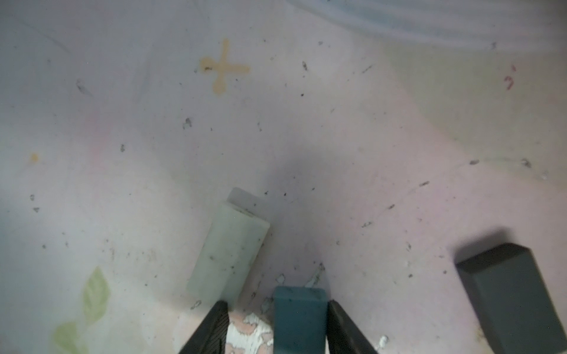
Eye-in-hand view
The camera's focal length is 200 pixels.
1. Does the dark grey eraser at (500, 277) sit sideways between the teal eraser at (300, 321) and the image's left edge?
no
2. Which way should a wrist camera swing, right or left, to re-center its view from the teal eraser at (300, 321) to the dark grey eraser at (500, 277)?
right
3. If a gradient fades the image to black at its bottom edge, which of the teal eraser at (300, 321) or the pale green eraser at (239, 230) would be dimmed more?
the teal eraser
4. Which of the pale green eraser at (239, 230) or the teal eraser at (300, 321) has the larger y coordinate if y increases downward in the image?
the teal eraser
